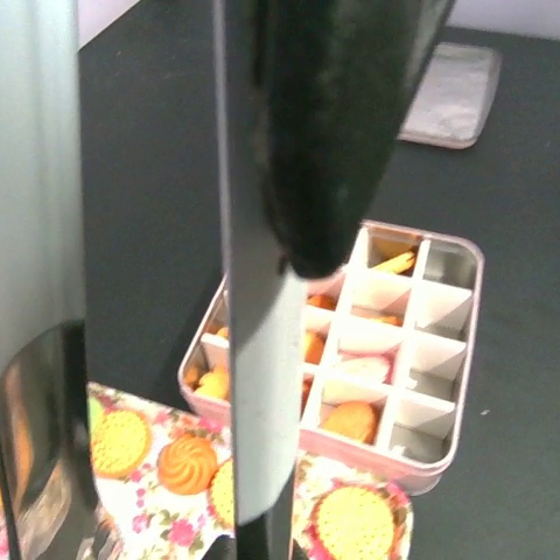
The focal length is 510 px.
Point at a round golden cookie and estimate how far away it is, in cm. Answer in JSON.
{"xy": [123, 434], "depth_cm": 36.4}
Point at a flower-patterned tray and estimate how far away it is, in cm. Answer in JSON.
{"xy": [170, 527], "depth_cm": 33.3}
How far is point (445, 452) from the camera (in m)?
0.325
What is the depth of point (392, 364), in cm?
36.3
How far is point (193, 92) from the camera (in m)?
0.647
